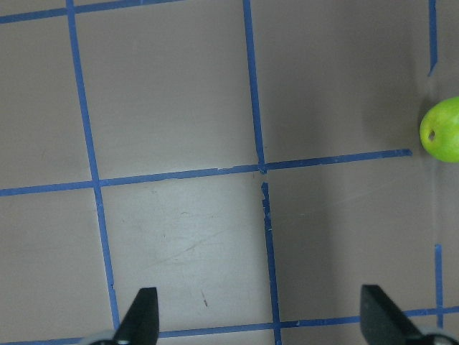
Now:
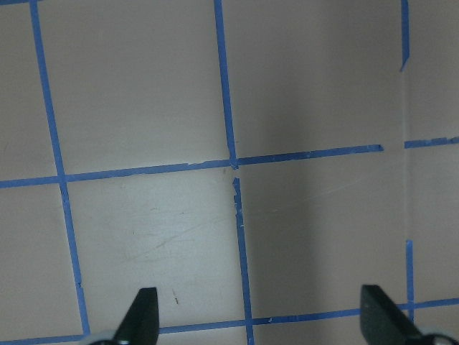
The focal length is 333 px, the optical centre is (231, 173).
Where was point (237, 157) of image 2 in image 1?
[266, 162]
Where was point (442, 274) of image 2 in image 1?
out of view
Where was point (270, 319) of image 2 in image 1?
[297, 322]
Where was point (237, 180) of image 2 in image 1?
[266, 184]
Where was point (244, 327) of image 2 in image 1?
[272, 330]
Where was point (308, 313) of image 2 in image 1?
[335, 316]
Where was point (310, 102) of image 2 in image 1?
[338, 107]
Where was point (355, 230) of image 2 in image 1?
[383, 234]
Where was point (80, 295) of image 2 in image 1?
[112, 296]
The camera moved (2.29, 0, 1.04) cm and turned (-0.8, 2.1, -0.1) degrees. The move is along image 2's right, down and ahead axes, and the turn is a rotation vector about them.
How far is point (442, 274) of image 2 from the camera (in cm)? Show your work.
Match in image 1: out of view, so can't triangulate
Estimated depth ≈ 48.2 cm
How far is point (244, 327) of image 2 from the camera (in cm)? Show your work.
Match in image 1: (272, 330)
Lens distortion: small
With the camera's turn undone = (272, 330) rotated by (0.8, -2.1, 0.1) degrees = (259, 324)
Parallax in x = 259 − 244 = 15 px
Pixels from centre = 259 − 231 = 28 px
Depth = (focal length × move right − pixels from centre × move ahead) ÷ parallax = (333 × 2.29 − 28 × 1.04) ÷ 15 = (762.57 − 29.12) ÷ 15 = 733.45 ÷ 15 = 48.9 cm
